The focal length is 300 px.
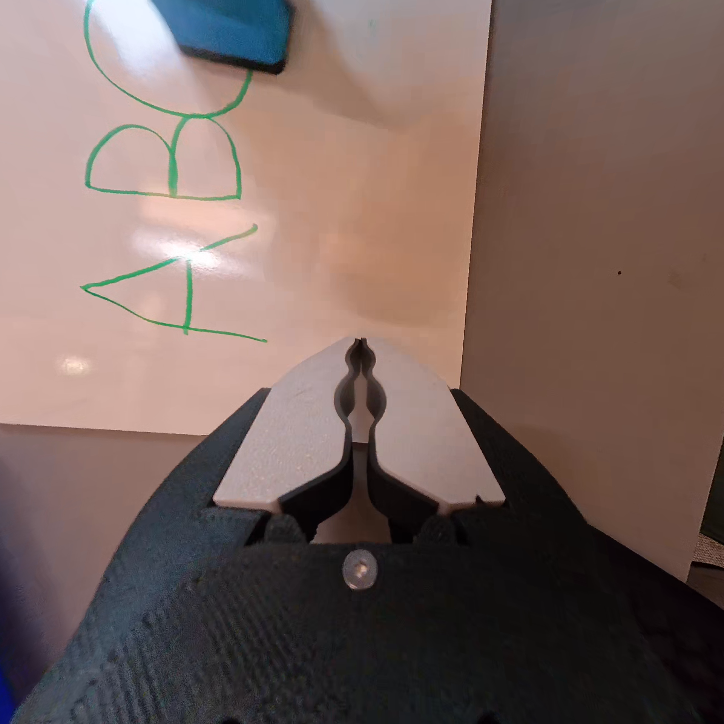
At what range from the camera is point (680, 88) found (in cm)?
15.3

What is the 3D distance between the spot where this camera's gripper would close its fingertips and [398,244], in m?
0.05

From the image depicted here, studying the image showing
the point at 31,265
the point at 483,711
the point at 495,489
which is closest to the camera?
the point at 483,711

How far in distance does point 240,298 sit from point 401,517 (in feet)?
0.39

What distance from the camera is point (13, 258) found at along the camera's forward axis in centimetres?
13.9

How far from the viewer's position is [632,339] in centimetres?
15.6

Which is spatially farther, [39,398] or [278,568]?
[39,398]

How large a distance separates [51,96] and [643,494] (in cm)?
34.5

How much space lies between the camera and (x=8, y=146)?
0.451ft

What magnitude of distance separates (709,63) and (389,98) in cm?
16.4

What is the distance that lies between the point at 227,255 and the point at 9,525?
0.532ft

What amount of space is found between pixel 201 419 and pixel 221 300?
58 mm

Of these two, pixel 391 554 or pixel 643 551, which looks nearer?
pixel 391 554

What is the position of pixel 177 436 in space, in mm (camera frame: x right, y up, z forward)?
(-88, -36, 146)

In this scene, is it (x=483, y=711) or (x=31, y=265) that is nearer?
(x=483, y=711)

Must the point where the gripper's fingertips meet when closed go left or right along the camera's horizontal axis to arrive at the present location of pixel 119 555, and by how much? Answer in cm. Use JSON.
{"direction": "left", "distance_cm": 4.4}

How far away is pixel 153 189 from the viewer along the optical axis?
0.464ft

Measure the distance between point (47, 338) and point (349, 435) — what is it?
0.16 meters

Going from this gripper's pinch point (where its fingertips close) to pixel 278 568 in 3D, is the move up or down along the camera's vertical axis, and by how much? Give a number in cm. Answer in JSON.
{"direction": "down", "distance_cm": 4.3}

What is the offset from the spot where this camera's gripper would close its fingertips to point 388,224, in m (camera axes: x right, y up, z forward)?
(0.013, 0.058, 0.003)

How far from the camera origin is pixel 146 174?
0.463ft

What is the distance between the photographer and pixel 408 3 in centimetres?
14.5

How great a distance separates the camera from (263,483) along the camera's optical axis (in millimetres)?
67

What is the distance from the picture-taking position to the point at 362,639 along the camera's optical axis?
0.140 ft

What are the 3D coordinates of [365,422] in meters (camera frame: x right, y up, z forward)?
(0.002, -0.030, 0.150)

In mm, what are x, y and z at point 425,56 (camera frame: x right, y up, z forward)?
(30, 147, 146)

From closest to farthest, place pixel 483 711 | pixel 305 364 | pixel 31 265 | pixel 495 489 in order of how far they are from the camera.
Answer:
pixel 483 711, pixel 495 489, pixel 305 364, pixel 31 265
